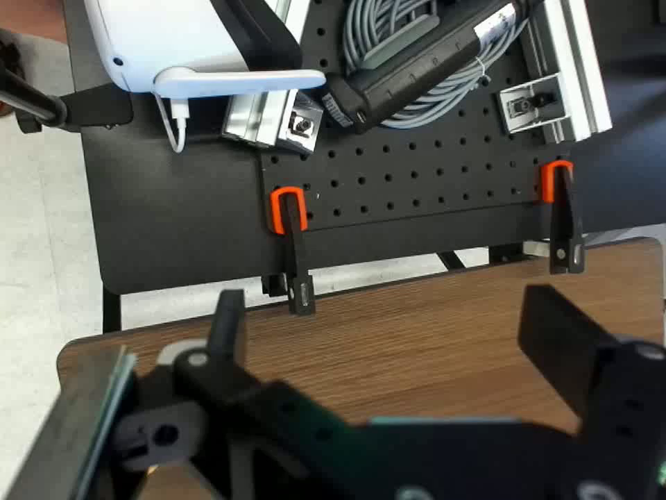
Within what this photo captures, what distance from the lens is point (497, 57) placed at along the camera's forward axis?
464 mm

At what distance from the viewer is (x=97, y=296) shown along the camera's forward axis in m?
1.050

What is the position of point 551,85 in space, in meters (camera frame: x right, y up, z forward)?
(0.199, 0.151, 0.479)

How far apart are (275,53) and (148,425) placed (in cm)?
29.8

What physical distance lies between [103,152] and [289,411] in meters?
0.380

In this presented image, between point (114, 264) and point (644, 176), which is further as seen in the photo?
point (644, 176)

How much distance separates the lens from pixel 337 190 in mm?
457

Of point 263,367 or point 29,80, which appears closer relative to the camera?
point 263,367

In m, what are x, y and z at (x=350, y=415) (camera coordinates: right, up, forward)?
(0.018, -0.173, 0.534)

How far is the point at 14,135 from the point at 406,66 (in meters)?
0.901

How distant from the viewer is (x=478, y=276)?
553mm

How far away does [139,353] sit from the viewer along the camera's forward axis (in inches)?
17.15

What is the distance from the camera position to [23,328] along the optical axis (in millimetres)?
1016

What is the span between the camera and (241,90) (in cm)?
34.3

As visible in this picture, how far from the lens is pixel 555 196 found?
0.496 meters

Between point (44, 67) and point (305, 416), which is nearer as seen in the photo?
point (305, 416)

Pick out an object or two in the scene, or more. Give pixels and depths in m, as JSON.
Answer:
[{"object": "black bench", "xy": [181, 229], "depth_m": 0.428}]

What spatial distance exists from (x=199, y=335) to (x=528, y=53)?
400 mm
